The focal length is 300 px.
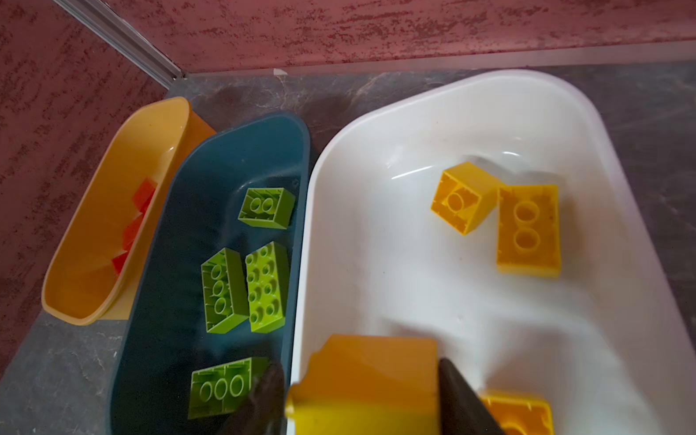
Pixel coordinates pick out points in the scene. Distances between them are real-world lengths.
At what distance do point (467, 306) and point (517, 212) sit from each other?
0.064m

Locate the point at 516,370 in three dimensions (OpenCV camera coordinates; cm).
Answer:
(9.6, 8.1, 16.8)

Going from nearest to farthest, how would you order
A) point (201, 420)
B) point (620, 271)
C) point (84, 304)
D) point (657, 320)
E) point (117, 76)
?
point (657, 320)
point (620, 271)
point (201, 420)
point (84, 304)
point (117, 76)

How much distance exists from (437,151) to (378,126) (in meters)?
0.051

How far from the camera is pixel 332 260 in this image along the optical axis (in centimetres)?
20.3

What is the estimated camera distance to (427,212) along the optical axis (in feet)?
0.737

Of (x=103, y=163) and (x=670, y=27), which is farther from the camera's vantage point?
(x=103, y=163)

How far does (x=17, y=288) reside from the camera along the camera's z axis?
488mm

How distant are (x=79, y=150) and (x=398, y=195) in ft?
1.874

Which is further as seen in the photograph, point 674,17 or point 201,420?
point 201,420

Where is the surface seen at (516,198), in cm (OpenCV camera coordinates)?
(10.3, -1.1, 17.9)

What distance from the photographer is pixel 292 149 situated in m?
0.282

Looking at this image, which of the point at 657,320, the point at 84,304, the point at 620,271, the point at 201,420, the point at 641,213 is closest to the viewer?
the point at 657,320

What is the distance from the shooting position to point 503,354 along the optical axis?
0.174m

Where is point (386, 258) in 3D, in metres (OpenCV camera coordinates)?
(0.030, 0.029, 0.228)

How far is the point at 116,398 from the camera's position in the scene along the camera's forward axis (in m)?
0.227

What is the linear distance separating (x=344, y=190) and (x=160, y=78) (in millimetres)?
549

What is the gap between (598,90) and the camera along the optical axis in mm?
200

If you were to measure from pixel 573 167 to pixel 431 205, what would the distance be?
0.084 meters

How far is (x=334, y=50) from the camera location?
356 millimetres

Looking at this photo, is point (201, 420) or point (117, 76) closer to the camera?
point (201, 420)

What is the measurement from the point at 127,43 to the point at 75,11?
6.8 centimetres

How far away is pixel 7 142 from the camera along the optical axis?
17.52 inches
